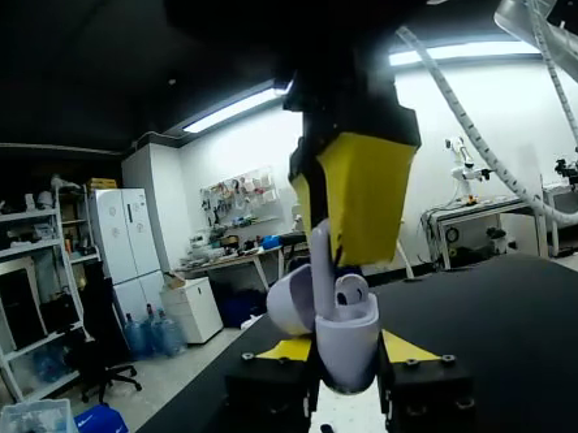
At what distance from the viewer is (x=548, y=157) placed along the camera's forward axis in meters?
2.03

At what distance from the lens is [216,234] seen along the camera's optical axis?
11.988ft

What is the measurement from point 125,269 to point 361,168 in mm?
3424

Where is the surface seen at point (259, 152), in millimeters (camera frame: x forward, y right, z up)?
(3468, -395, 812)

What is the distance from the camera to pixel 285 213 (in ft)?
10.85

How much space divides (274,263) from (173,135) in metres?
2.45

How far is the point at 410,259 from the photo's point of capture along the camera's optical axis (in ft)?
9.07

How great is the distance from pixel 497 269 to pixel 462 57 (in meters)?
3.27

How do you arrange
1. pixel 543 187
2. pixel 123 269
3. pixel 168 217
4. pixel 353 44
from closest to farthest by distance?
pixel 353 44, pixel 543 187, pixel 123 269, pixel 168 217

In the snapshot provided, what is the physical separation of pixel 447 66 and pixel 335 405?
3.54 metres

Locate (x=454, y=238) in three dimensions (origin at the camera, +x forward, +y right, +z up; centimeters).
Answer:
(231.6, 159.9, -20.9)

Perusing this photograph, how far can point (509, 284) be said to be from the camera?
1.232ft

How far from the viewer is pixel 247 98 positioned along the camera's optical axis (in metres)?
2.95

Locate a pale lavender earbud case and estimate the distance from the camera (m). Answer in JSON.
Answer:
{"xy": [349, 341], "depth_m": 0.080}

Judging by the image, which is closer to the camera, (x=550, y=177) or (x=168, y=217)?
(x=550, y=177)

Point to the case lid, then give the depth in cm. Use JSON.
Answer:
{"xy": [285, 299], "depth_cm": 9.2}

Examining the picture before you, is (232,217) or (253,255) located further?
(232,217)

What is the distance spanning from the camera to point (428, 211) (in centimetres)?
254.8

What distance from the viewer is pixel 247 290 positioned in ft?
10.69
